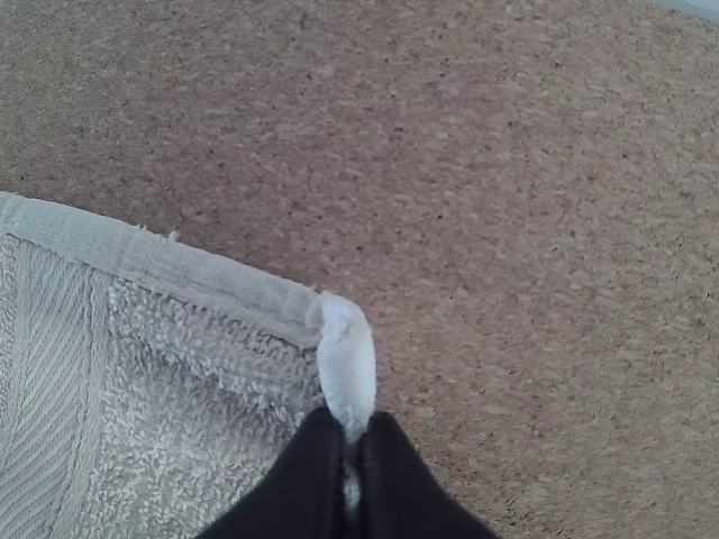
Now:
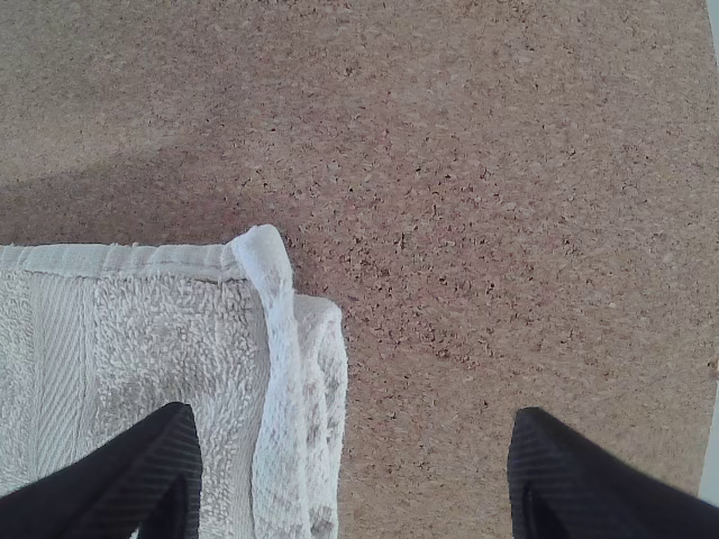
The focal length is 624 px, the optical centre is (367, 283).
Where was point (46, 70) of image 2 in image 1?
out of view
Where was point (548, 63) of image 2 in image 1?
out of view
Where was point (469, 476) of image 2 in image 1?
out of view
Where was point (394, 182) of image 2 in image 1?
out of view
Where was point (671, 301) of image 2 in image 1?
out of view
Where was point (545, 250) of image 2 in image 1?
out of view
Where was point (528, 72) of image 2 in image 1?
out of view
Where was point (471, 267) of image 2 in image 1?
out of view
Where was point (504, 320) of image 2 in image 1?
out of view
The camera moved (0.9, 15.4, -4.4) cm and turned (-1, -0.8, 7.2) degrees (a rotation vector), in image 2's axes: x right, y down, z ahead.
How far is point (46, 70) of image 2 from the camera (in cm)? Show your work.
In image 1: out of view, so can't triangulate
Estimated depth ~ 17.1 cm
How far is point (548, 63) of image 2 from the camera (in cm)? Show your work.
In image 1: out of view, so can't triangulate
Estimated depth ~ 14.5 cm
